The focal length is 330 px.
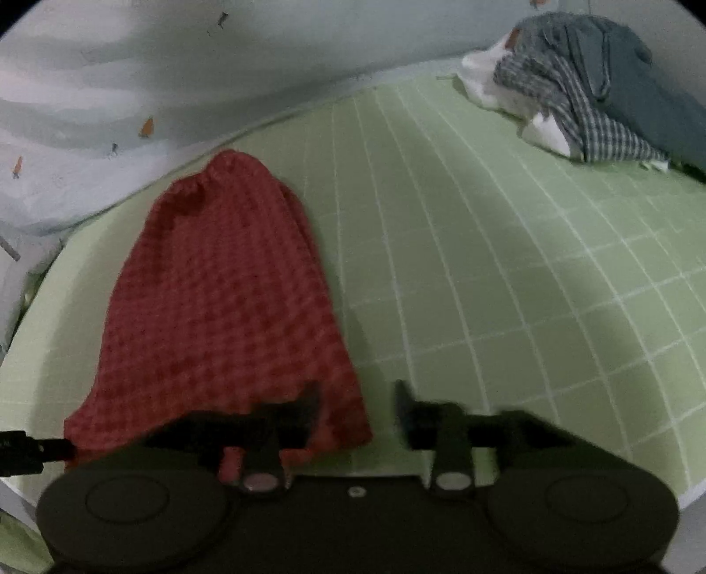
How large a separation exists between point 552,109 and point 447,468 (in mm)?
298

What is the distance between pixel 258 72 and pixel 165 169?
27.5 centimetres

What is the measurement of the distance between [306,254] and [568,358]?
0.613ft

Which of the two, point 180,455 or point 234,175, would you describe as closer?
point 180,455

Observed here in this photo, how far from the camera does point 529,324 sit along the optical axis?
0.558 ft

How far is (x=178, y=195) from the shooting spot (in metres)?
0.331

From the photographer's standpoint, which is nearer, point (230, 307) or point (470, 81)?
point (230, 307)

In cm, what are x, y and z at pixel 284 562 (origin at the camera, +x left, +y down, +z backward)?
(1.1, 3.8, -3.6)

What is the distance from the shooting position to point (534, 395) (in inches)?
5.74

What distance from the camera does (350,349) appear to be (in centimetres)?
19.3

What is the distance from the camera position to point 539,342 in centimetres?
16.2

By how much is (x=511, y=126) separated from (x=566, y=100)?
0.367ft

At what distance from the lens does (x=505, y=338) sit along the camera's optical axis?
0.169 m

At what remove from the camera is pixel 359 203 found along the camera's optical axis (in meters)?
0.285

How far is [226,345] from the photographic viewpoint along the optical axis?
206mm

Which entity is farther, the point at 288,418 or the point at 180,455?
the point at 288,418

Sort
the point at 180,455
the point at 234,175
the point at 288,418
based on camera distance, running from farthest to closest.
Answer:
the point at 234,175, the point at 288,418, the point at 180,455

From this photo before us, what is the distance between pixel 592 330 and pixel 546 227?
0.293 ft

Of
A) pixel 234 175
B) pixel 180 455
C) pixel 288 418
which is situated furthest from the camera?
pixel 234 175

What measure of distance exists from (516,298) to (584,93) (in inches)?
7.97

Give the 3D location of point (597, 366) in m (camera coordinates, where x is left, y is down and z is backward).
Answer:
(-0.127, 0.033, -0.143)

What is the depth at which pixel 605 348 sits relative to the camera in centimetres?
14.6

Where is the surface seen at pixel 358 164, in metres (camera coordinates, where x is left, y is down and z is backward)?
(0.005, -0.152, -0.332)
